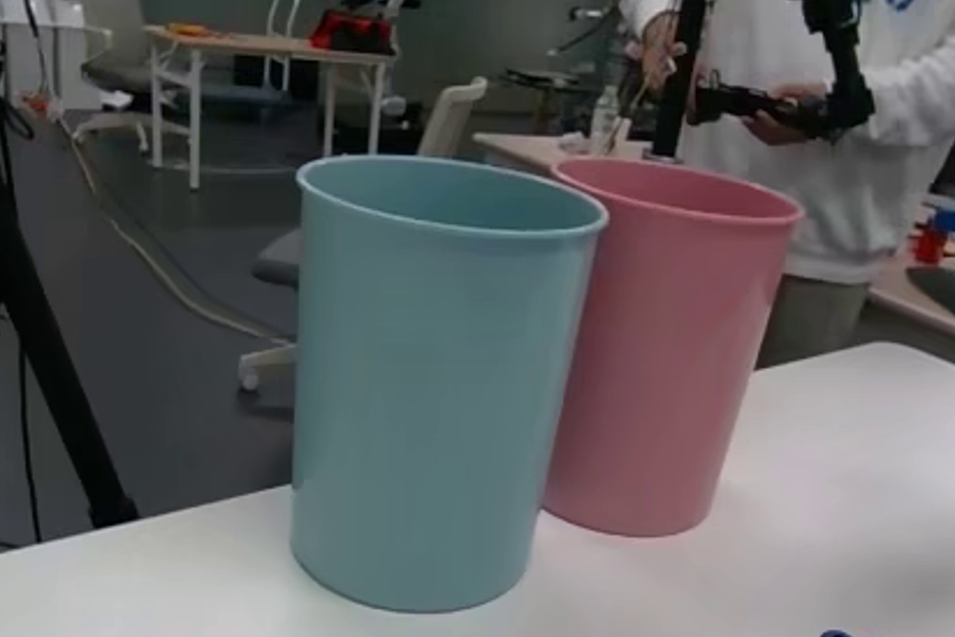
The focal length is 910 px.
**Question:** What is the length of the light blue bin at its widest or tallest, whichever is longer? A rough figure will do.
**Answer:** 241 mm.

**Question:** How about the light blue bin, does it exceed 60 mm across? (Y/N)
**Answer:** Y.

